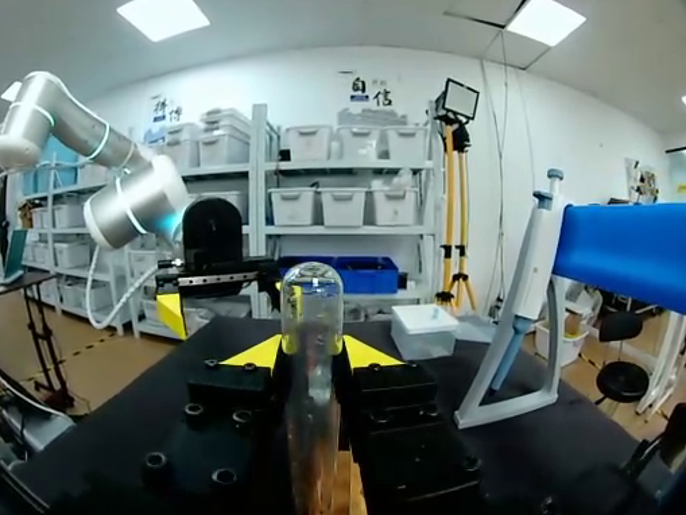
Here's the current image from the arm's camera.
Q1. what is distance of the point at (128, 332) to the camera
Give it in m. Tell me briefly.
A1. From the lens, the point at (128, 332) is about 1.97 m away.

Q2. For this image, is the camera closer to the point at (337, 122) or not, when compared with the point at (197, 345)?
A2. No

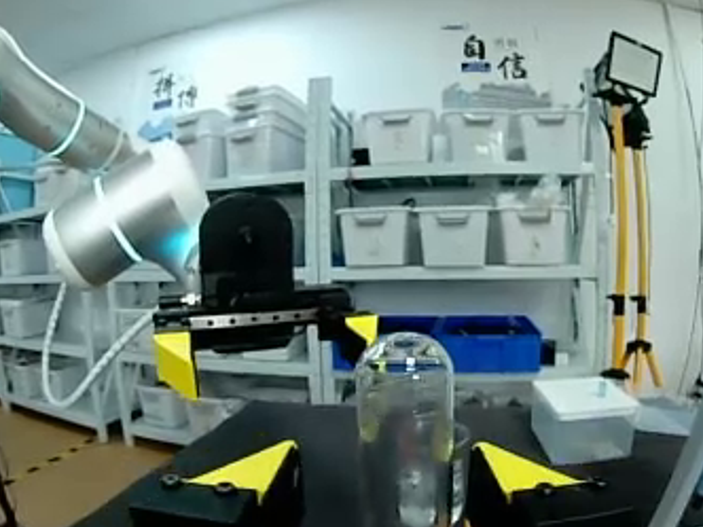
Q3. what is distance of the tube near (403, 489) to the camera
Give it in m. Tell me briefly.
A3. From the lens, the tube near (403, 489) is about 0.08 m away.

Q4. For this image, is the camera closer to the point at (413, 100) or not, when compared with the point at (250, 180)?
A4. No

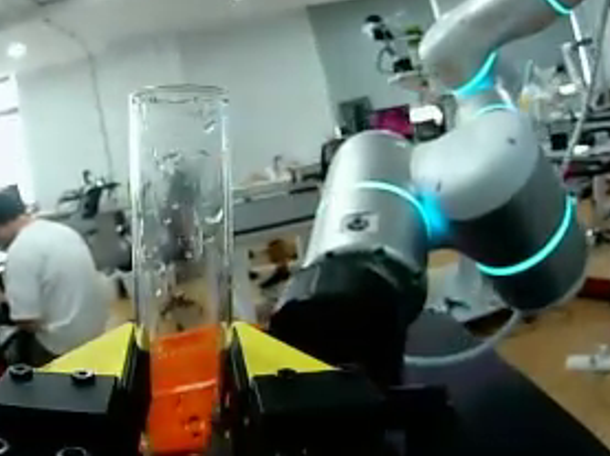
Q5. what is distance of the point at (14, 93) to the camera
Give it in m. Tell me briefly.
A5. From the lens, the point at (14, 93) is about 4.61 m away.

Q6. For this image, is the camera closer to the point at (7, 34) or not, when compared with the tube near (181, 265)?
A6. No

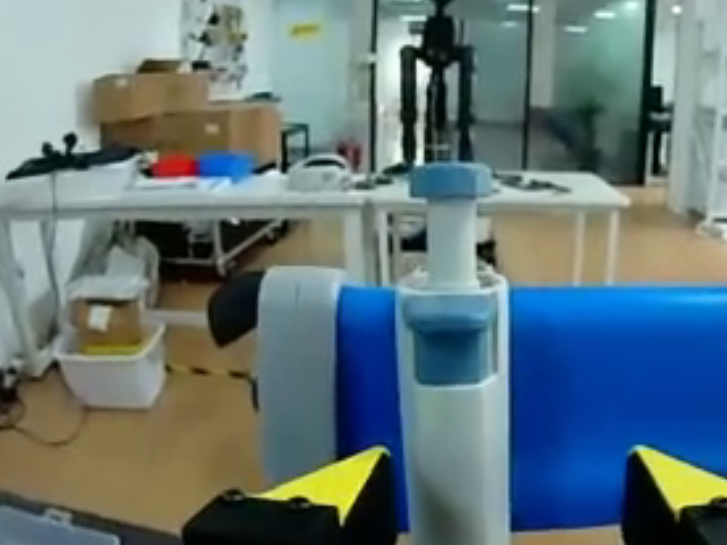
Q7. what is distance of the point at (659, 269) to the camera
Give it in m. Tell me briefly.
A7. From the lens, the point at (659, 269) is about 2.97 m away.

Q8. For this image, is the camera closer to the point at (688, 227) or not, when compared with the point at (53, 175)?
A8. No

